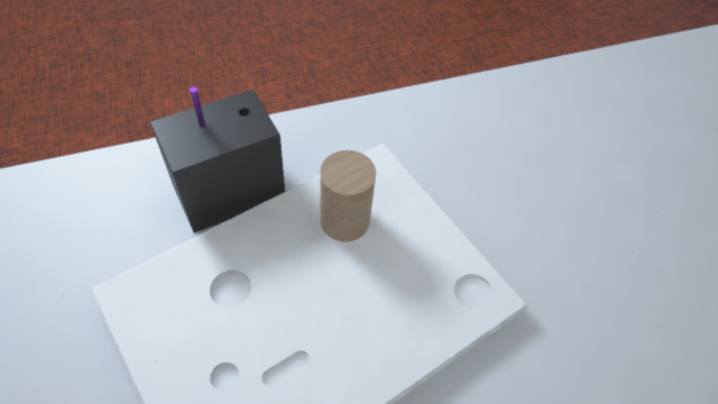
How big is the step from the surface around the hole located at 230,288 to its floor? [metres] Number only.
0.006

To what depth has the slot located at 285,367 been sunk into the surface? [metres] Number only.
0.003

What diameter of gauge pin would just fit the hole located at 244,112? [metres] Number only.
0.007

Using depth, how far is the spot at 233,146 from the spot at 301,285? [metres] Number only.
0.095

